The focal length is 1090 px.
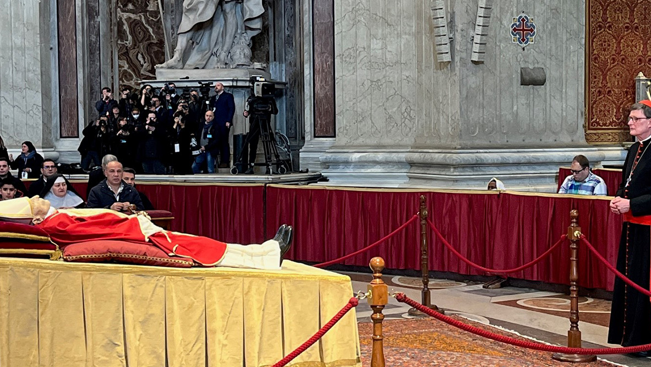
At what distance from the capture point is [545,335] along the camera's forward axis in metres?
8.33

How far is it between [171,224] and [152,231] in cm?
789

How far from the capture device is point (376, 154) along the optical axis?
15145 millimetres

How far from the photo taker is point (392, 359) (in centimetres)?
741

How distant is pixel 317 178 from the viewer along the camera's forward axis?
16006 mm

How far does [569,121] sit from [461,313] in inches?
240

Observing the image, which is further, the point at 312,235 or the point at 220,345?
the point at 312,235

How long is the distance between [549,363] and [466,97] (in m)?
7.18

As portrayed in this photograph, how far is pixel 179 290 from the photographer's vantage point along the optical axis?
5937 millimetres

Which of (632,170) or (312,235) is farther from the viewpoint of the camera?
(312,235)

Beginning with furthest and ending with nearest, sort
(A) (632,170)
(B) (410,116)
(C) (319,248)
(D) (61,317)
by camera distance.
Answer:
(B) (410,116), (C) (319,248), (A) (632,170), (D) (61,317)

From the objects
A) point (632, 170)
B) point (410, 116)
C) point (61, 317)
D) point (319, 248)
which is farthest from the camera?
point (410, 116)

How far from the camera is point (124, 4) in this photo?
1911 centimetres

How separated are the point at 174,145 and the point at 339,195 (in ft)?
15.9

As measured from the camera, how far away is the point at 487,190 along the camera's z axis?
11.2 metres

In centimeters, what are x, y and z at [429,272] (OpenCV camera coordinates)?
(113, 97, 1180)

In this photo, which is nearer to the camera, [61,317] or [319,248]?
[61,317]

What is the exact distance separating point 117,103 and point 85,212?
36.0ft

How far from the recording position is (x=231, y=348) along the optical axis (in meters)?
6.01

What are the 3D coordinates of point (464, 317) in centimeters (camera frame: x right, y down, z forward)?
(117, 113, 911)

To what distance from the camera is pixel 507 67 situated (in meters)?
14.2

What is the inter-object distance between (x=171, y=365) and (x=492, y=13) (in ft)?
30.3

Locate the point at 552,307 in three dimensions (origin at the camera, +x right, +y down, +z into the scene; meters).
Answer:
(2.04, 1.11, 9.68)
